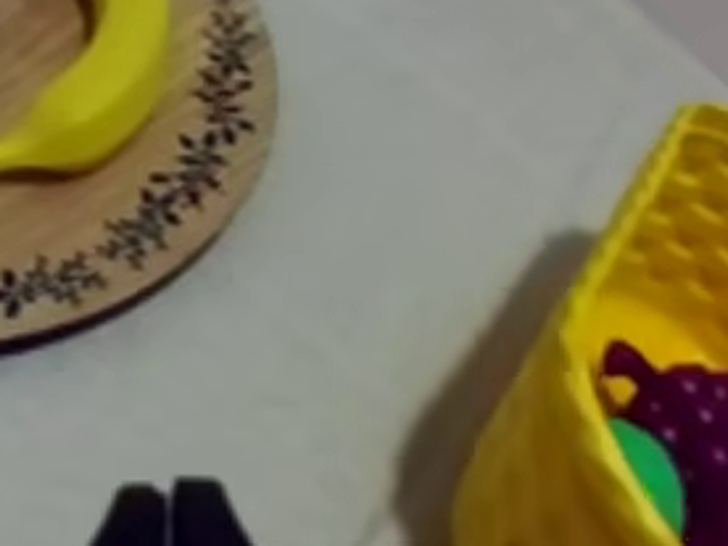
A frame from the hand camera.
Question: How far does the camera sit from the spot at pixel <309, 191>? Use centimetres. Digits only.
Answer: 40.0

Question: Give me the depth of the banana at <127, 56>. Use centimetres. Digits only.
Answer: 34.9

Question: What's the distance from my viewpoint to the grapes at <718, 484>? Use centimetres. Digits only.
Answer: 34.2

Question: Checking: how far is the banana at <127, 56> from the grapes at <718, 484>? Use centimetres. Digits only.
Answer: 25.7

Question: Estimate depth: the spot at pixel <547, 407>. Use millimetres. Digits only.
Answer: 273

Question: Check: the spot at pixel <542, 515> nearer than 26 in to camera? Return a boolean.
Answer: true

